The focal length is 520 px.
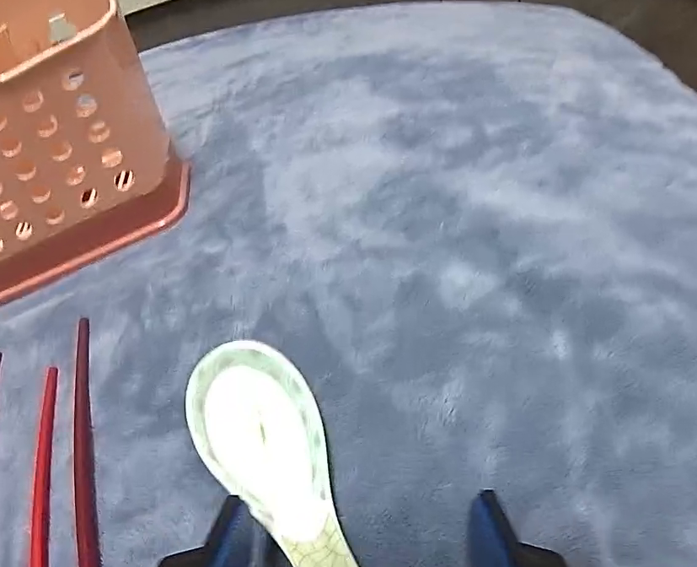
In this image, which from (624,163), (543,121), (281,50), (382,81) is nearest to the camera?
(624,163)

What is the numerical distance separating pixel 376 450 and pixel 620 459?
72mm

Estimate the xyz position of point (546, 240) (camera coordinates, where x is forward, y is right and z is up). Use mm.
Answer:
(189, 75, 18)

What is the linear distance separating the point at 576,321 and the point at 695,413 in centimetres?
5.1

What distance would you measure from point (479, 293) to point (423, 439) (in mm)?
58

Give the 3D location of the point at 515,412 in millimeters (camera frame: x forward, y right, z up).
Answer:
(145, 49, -37)

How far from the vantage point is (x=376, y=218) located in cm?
21.1

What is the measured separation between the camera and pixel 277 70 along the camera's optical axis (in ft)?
1.147

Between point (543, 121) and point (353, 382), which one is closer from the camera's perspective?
point (353, 382)

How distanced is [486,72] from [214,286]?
0.212m

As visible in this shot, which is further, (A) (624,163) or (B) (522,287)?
(A) (624,163)

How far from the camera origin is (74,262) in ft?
0.769

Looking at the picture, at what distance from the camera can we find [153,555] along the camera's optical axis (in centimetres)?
13.3

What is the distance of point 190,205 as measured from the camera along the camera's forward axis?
0.247 metres

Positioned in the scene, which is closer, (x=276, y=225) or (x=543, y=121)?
(x=276, y=225)

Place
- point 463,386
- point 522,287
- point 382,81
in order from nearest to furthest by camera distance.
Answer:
point 463,386 < point 522,287 < point 382,81

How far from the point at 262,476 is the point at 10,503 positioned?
0.351 ft

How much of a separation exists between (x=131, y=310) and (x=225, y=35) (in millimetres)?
364

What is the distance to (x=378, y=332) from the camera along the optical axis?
173 mm

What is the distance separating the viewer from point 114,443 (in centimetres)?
16.2

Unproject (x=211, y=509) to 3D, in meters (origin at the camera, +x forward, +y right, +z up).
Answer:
(0.141, -0.042, -0.066)

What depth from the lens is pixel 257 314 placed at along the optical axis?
0.613 feet

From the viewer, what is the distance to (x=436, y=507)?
0.130 meters
